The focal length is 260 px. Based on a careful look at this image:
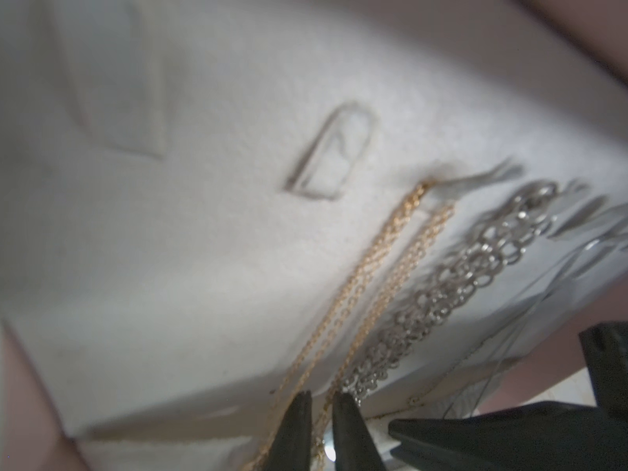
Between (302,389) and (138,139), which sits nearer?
(138,139)

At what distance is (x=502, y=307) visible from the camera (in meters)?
0.10

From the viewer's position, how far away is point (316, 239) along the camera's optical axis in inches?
2.02

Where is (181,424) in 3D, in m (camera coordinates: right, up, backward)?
(-0.040, -0.054, -0.077)

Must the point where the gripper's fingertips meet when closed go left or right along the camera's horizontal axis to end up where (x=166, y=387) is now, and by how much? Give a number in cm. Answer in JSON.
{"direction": "left", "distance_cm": 3.7}

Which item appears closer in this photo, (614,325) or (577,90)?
(577,90)

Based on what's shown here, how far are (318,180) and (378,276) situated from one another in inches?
1.14

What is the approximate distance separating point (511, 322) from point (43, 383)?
15.1cm

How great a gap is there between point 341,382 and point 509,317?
0.07 m

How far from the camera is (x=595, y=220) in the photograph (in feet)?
0.24

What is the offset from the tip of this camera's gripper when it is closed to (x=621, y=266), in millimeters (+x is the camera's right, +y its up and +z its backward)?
(126, 43, -15)

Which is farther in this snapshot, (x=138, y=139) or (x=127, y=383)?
(x=127, y=383)

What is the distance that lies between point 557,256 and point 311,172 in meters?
0.09

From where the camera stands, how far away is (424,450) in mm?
99

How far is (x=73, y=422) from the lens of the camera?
0.203 ft

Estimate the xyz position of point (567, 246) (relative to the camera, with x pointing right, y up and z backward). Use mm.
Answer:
(76, -3, -79)

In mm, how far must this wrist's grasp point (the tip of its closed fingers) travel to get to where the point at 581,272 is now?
108

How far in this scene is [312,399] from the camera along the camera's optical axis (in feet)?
0.30

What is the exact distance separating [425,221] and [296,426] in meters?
0.06

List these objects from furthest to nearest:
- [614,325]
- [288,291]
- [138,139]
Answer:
[614,325], [288,291], [138,139]

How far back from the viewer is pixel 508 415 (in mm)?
101

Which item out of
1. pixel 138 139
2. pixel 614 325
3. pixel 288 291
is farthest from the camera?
pixel 614 325

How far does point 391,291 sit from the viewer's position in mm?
68

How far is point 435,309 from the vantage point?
8.0 centimetres

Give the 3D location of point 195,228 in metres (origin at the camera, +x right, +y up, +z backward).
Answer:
(-0.020, 0.001, -0.044)

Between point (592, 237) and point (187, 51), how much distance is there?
0.11 meters
